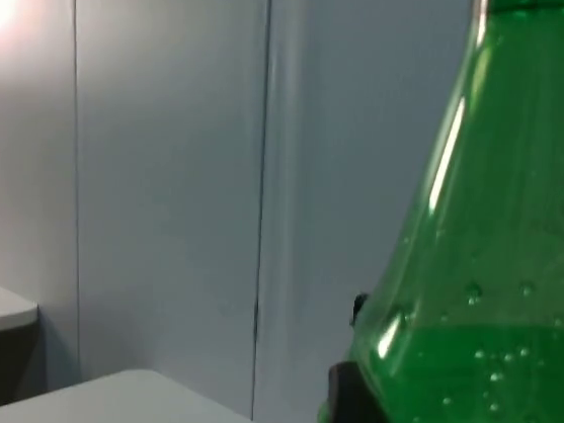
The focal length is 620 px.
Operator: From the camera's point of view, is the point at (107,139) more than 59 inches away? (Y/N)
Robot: N
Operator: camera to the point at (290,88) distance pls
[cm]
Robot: 62.6
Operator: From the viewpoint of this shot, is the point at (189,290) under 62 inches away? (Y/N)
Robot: Y
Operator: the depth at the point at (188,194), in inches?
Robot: 29.3
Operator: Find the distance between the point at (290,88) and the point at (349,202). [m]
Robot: 0.135
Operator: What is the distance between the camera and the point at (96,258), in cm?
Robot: 90.1
